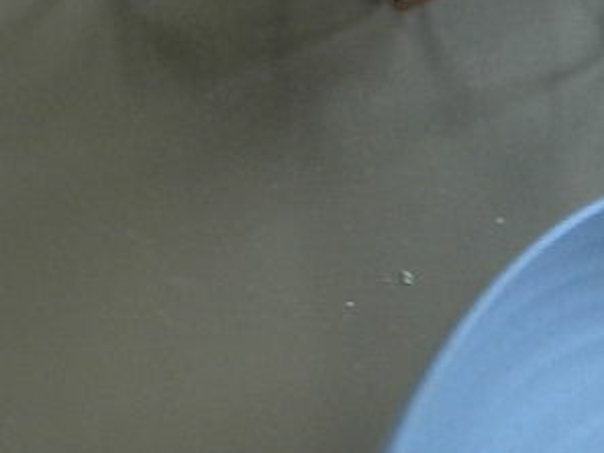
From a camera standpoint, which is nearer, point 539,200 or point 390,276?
point 390,276

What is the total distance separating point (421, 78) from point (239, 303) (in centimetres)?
8.7

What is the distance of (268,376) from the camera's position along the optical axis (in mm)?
257

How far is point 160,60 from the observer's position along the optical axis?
24.9cm

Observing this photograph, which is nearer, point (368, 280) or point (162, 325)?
point (162, 325)

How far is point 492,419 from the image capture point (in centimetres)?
19.8

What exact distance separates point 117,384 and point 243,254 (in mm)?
49

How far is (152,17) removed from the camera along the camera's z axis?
249 millimetres

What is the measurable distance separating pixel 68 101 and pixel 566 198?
0.157 meters

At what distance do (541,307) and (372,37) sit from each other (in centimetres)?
10.8

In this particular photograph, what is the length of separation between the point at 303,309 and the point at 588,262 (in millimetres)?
85

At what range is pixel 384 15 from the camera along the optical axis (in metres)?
0.279

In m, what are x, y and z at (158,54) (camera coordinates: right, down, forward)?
(-0.038, -0.045, 0.249)

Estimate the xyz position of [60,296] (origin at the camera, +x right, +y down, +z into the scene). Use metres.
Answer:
(-0.060, 0.018, 0.234)

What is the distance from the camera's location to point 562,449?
208 millimetres

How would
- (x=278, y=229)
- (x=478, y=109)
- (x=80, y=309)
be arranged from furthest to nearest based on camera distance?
(x=478, y=109)
(x=278, y=229)
(x=80, y=309)

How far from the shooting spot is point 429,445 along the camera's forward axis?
0.610 feet

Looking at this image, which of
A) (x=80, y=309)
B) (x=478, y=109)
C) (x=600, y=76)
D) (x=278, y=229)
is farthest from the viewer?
(x=600, y=76)

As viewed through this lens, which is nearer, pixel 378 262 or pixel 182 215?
pixel 182 215

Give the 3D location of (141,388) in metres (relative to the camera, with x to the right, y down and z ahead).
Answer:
(-0.041, 0.042, 0.242)

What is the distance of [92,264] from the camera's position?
9.37 inches

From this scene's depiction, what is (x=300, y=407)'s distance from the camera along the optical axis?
261 millimetres

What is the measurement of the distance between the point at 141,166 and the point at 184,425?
69 mm
